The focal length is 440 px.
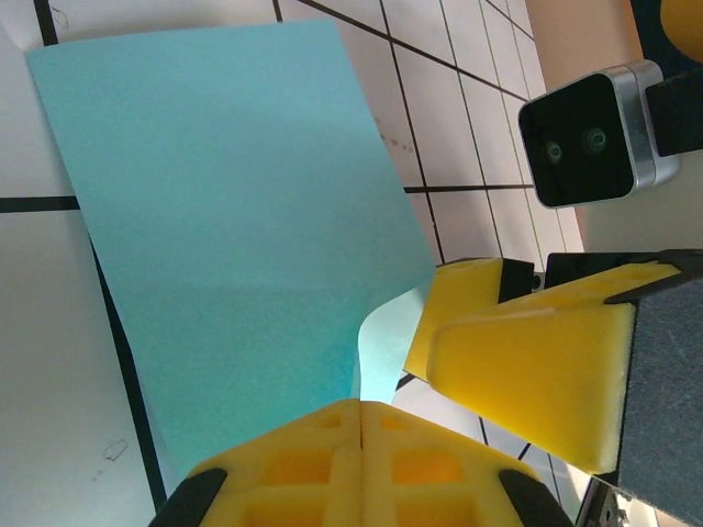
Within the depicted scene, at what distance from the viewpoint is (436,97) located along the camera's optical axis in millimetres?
315

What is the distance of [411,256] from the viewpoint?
154 mm

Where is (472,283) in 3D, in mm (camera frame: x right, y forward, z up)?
(45, 159, -7)

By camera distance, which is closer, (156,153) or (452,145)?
(156,153)

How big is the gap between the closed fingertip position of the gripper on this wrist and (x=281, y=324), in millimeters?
52

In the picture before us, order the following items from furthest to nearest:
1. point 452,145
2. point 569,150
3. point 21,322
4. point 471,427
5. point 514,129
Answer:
point 514,129
point 452,145
point 471,427
point 569,150
point 21,322

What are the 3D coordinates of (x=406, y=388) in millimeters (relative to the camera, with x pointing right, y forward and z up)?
(30, 226, -63)

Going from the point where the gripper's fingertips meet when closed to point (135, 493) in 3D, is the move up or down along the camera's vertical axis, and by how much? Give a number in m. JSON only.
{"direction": "down", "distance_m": 0.030}

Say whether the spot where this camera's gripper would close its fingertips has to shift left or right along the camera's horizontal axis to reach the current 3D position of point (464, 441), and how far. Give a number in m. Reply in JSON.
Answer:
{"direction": "right", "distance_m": 0.018}

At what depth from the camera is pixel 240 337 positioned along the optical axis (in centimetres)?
13.4

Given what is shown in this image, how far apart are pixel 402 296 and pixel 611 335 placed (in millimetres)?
74

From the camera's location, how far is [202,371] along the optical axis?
0.428 ft

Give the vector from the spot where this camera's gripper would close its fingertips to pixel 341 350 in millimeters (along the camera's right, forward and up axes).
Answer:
(-4, 47, 7)

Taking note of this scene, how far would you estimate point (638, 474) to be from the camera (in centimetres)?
8.4

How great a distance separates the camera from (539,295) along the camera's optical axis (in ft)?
0.344

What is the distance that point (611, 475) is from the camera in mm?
82

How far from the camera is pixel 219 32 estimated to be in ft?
0.493

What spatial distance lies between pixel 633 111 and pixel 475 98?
258 millimetres

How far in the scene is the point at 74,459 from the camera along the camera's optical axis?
11.1 centimetres

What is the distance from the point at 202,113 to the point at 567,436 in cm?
13.7

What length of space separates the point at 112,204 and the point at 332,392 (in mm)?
88

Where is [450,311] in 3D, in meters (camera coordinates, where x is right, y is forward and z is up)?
(0.037, 0.157, -0.016)

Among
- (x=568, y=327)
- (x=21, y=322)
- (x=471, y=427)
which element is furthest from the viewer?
(x=471, y=427)

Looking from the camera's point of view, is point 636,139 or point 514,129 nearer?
point 636,139

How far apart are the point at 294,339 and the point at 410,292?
1.67 inches

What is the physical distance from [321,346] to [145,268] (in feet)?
0.192

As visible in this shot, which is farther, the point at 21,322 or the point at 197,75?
the point at 197,75
